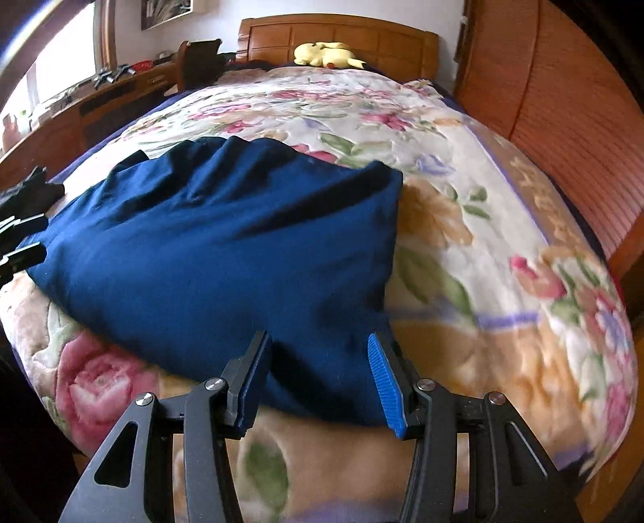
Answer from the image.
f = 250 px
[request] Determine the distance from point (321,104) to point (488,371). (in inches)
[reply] 33.1 inches
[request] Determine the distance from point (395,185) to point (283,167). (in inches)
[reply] 5.7 inches
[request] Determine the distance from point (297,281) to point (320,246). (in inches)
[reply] 1.7 inches
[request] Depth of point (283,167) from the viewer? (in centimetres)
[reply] 29.9 centimetres
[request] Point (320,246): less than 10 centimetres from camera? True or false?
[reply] false
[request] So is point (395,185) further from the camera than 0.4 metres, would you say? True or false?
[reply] false
